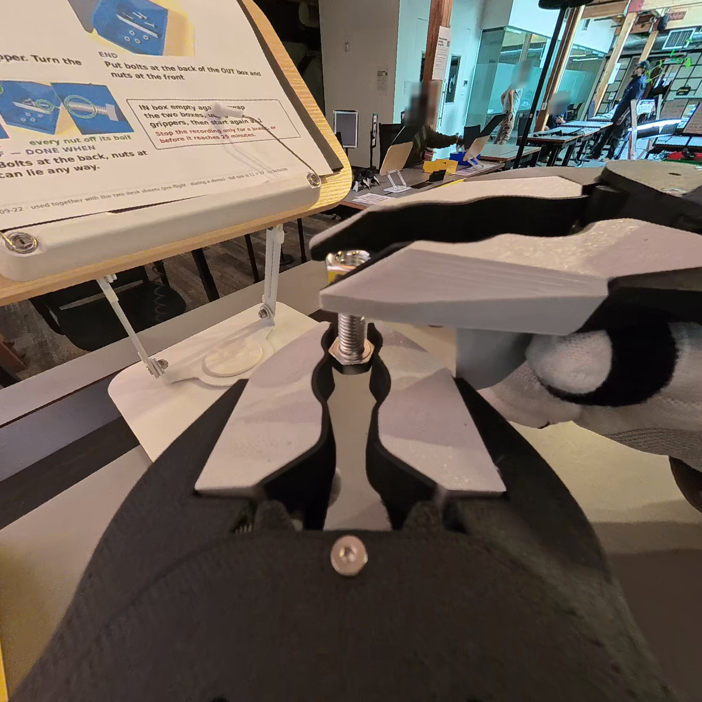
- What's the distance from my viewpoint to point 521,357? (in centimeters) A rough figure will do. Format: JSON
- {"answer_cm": 10}
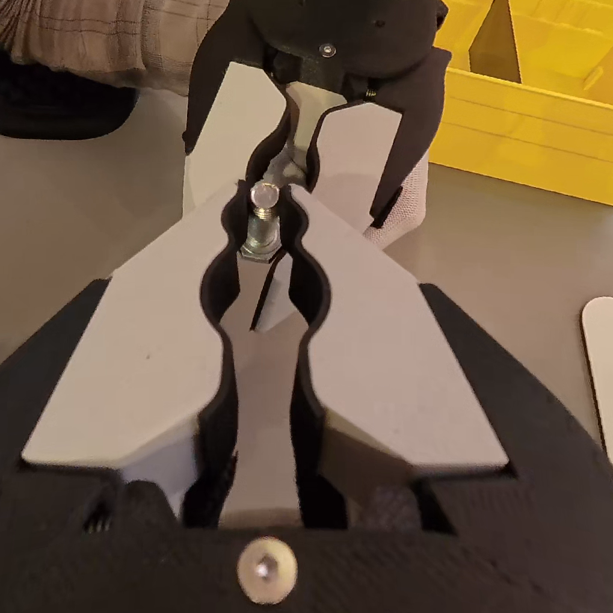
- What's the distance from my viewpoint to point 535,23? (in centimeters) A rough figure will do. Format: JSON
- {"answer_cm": 48}
